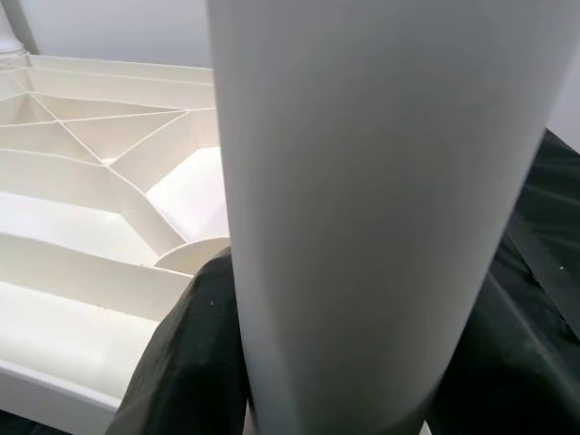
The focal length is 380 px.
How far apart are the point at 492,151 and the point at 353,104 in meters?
0.018

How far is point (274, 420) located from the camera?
0.206 ft

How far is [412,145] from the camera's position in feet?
0.149

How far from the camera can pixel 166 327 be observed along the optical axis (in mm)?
61

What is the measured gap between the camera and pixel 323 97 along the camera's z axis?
4.5 centimetres

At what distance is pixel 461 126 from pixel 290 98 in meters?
0.021

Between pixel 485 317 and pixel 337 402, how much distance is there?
1.01 inches

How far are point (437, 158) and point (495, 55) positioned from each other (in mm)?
13

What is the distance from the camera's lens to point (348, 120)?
45 mm

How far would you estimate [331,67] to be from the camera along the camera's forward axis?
0.043 m

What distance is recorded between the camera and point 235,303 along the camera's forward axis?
2.48 inches

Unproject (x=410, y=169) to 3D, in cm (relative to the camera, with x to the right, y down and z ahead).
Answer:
(1.5, -0.6, 4.7)

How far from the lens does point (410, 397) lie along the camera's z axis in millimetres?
56

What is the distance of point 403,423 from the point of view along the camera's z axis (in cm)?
5.9

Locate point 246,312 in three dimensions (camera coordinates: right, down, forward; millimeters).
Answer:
(-7, 14, 57)

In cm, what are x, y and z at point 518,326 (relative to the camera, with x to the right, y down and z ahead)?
(3.4, 1.6, 5.7)

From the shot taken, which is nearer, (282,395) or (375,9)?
(375,9)
